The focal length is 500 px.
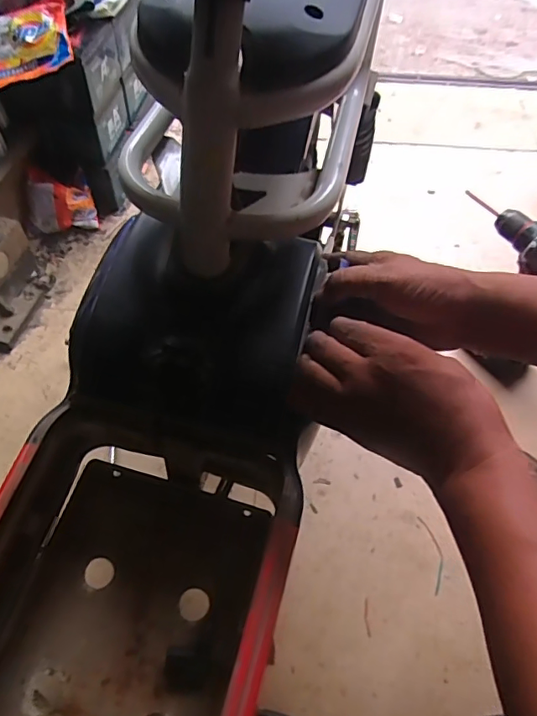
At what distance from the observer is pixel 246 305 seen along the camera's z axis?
0.427 meters

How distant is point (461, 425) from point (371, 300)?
0.142 meters

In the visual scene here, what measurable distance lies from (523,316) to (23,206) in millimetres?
916

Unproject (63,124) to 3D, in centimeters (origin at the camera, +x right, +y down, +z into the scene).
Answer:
(-38.3, -43.3, 93.1)

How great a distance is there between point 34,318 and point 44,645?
1.976 ft

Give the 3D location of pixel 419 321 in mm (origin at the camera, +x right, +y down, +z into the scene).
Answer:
(124, -29, 424)

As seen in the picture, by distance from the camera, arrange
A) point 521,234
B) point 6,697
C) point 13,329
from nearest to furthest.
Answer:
point 6,697 < point 521,234 < point 13,329

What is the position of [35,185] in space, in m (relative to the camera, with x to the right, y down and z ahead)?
(-0.453, -0.333, 0.963)

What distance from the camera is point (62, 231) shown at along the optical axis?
100.7 cm

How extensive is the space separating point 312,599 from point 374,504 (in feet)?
0.531

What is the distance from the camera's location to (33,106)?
2.937ft

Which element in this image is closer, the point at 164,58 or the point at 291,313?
the point at 164,58

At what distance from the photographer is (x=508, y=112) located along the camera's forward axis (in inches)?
56.18

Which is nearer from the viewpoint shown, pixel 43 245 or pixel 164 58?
pixel 164 58

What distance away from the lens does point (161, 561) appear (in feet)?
1.693

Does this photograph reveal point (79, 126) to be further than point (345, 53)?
Yes

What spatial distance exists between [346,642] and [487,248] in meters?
0.812

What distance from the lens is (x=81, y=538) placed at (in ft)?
1.701

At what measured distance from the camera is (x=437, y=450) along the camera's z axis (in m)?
0.337

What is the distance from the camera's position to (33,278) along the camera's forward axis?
0.944m

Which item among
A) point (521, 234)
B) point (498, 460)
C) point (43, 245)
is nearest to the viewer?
point (498, 460)

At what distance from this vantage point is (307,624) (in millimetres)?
640

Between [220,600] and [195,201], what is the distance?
0.379 metres
